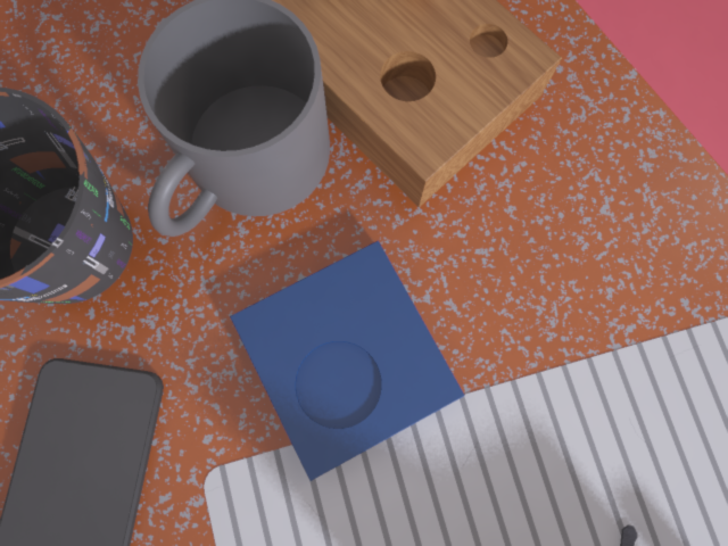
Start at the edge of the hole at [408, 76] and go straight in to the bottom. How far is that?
2.7 centimetres.

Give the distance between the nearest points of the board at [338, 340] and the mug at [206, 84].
4.7 centimetres.

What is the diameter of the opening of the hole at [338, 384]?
4.8 centimetres.

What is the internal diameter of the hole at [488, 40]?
2.2 centimetres.

